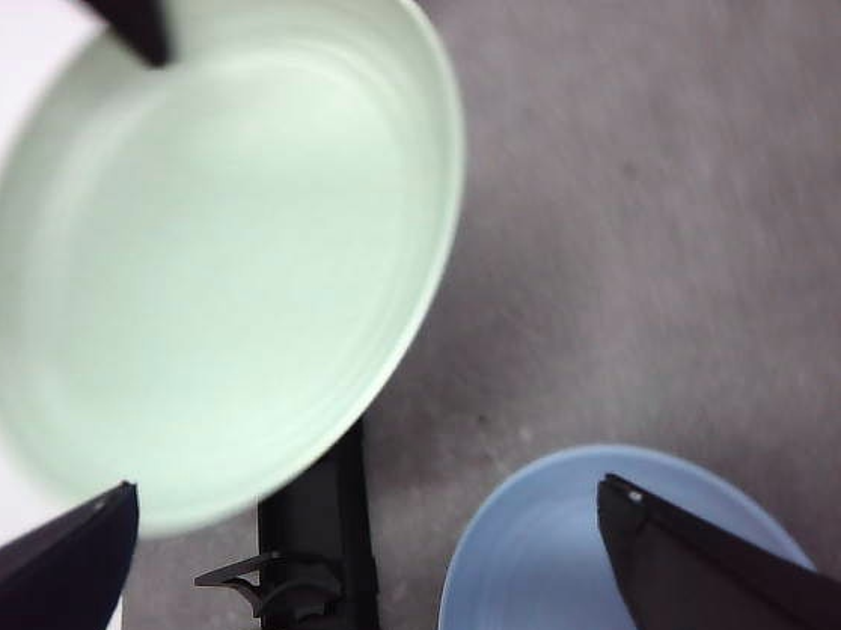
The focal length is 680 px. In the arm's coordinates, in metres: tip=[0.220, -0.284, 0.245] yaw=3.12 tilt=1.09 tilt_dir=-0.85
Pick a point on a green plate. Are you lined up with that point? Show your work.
Green plate: pixel (208, 258)
Spot straight below the gripper: right of the picture
Error right in the picture ≈ -0.133 m
Error up in the picture ≈ 0.118 m
Picture right, in the arm's axes = (cos(yaw), sin(yaw)) = (cos(3.12), sin(3.12)) = (-1.000, 0.022)
Picture up, in the arm's axes = (-sin(yaw), cos(yaw)) = (-0.022, -1.000)
Move = error right · picture right + error up · picture up = -0.133 · (-1.000, 0.022) + 0.118 · (-0.022, -1.000) = (0.130, -0.121) m
Target = tip + move = (0.220, -0.284) + (0.130, -0.121) = (0.350, -0.405) m
Length of the move = √(0.130² + (-0.121)²) = 0.178 m
Lined up (within 0.02 m)? 0.178 ≥ 0.02, so no
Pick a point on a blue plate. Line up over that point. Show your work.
Blue plate: pixel (602, 588)
Spot straight below the gripper: right of the picture
Error right in the picture ≈ -0.106 m
Error up in the picture ≈ -0.008 m
Picture right, in the arm's axes = (cos(yaw), sin(yaw)) = (cos(3.12), sin(3.12)) = (-1.000, 0.022)
Picture up, in the arm's axes = (-sin(yaw), cos(yaw)) = (-0.022, -1.000)
Move = error right · picture right + error up · picture up = -0.106 · (-1.000, 0.022) + (-0.008) · (-0.022, -1.000) = (0.106, 0.006) m
Target = tip + move = (0.220, -0.284) + (0.106, 0.006) = (0.326, -0.278) m
Length of the move = √(0.106² + 0.006²) = 0.106 m
Lined up already (within 0.02 m)? 0.106 ≥ 0.02, so no
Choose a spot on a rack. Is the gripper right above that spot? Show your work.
Rack: pixel (314, 605)
Spot straight below the gripper: right of the picture
Error right in the picture ≈ -0.310 m
Error up in the picture ≈ -0.013 m
Picture right, in the arm's axes = (cos(yaw), sin(yaw)) = (cos(3.12), sin(3.12)) = (-1.000, 0.022)
Picture up, in the arm's axes = (-sin(yaw), cos(yaw)) = (-0.022, -1.000)
Move = error right · picture right + error up · picture up = -0.310 · (-1.000, 0.022) + (-0.013) · (-0.022, -1.000) = (0.310, 0.006) m
Target = tip + move = (0.220, -0.284) + (0.310, 0.006) = (0.530, -0.278) m
Length of the move = √(0.310² + 0.006²) = 0.310 m
Lined up (within 0.02 m)? 0.310 ≥ 0.02, so no
